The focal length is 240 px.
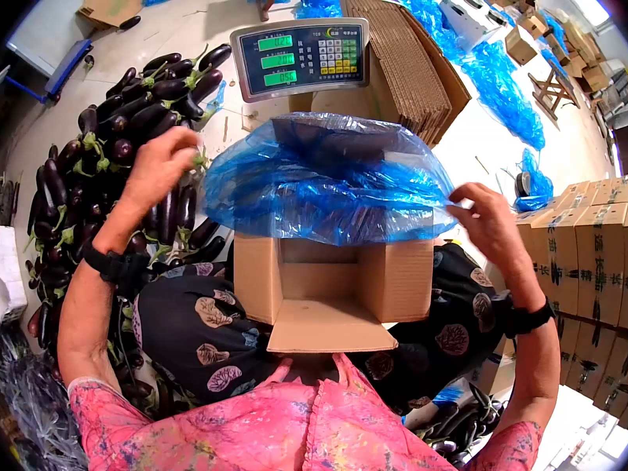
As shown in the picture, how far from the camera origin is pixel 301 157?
379 mm

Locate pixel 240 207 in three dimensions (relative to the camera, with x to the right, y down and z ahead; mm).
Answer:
(-122, -47, 386)

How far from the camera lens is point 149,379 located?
62.5cm

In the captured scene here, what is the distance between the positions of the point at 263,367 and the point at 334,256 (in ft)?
1.065

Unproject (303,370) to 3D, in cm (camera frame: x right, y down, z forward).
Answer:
(-1.8, 23.3, 37.2)

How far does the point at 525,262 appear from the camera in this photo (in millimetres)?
200

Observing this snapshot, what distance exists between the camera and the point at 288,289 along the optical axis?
564 millimetres

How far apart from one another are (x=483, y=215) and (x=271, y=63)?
1.319 feet

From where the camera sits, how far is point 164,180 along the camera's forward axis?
240 millimetres

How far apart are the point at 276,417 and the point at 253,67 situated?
1.688 ft

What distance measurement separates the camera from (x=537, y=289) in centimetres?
18.9

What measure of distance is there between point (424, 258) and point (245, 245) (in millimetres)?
295

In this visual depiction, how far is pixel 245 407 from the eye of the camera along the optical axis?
0.222 metres

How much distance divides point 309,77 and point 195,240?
1.584 feet

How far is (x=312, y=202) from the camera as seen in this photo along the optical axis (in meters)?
0.371

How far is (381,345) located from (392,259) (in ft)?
0.457

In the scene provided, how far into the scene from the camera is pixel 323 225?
374mm

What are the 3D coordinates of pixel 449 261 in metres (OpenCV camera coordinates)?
(0.261, 0.048, 0.413)
